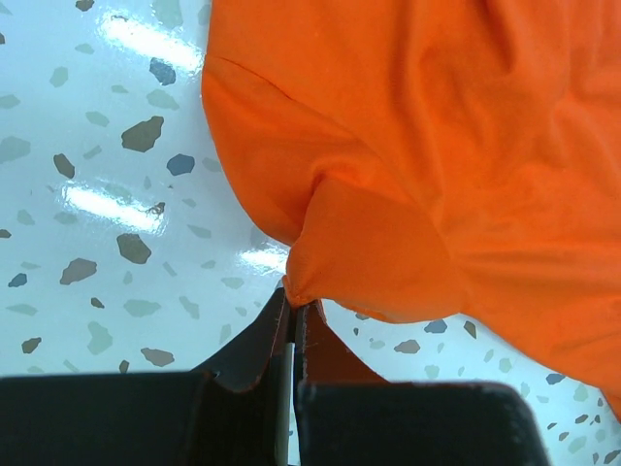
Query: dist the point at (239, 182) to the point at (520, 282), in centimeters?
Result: about 21.6 centimeters
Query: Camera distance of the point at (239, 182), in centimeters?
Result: about 21.6 centimeters
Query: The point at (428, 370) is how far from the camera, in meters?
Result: about 0.292 meters
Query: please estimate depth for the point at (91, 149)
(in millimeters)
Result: about 207 millimeters
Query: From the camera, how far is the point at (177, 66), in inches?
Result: about 8.1 inches
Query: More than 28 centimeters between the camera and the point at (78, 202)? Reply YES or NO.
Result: NO
